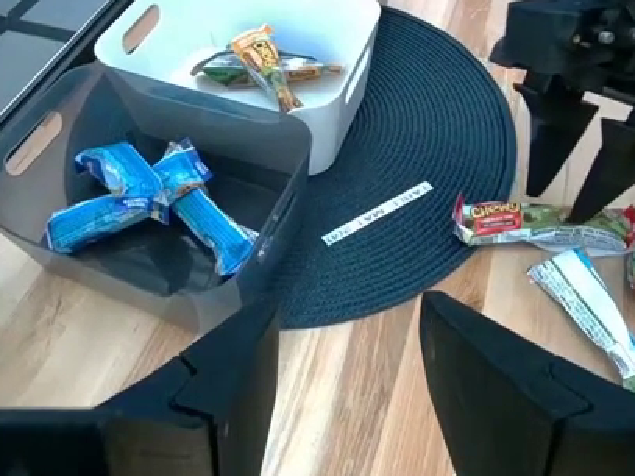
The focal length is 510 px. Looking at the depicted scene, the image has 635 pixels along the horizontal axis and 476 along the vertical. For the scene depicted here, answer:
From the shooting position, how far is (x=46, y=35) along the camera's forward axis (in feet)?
6.325

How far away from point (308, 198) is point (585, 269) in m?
0.198

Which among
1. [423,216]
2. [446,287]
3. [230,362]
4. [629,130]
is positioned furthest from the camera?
[423,216]

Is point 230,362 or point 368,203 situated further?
point 368,203

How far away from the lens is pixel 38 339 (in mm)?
334

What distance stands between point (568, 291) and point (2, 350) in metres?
0.375

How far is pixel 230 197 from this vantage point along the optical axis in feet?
1.279

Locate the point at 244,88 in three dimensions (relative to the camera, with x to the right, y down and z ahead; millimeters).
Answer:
(-65, -133, 445)

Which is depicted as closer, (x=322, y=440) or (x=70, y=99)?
(x=322, y=440)

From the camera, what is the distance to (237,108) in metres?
0.342

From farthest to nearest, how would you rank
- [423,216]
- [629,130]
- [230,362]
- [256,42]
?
[256,42], [423,216], [629,130], [230,362]

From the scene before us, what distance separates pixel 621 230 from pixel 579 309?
69 mm

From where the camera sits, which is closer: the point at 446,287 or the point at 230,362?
the point at 230,362

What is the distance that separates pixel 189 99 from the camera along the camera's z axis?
35.2cm

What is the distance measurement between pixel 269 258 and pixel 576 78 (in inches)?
8.43

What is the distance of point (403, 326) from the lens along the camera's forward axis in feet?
1.100

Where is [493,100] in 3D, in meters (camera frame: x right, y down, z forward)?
(0.155, -0.121, 0.445)

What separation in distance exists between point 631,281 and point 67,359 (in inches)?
14.82

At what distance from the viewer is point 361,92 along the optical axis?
0.429m

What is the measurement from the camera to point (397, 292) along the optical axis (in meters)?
0.347

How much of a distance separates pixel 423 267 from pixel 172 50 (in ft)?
0.985

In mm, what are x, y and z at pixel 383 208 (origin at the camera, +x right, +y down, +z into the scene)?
(49, -23, 384)

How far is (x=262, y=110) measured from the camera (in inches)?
13.09
